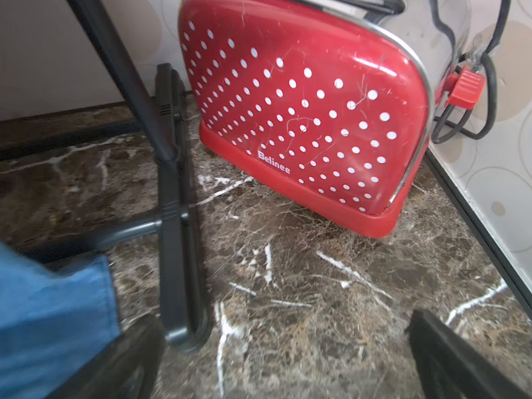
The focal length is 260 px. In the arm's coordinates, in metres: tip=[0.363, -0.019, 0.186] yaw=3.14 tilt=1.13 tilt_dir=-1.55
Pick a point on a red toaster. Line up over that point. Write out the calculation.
Red toaster: pixel (319, 55)
Where the gripper would land: (295, 366)
Offset right in the picture ≈ 0.021 m
Offset up in the picture ≈ 0.150 m
Picture right, in the arm's axes = (cos(yaw), sin(yaw)) = (cos(3.14), sin(3.14)) = (-1.000, 0.002)
Picture up, in the arm's axes = (-sin(yaw), cos(yaw)) = (-0.002, -1.000)
Move = offset right * picture right + offset up * picture up = 0.021 * (-1.000, 0.002) + 0.150 * (-0.002, -1.000) = (-0.021, -0.150) m
Target = tip + move = (0.363, -0.019) + (-0.021, -0.150) = (0.342, -0.169) m
Distance to move = sqrt((-0.021)^2 + (-0.150)^2) = 0.151 m
Lined up before the move (within 0.02 m)? 0.151 >= 0.02, so no
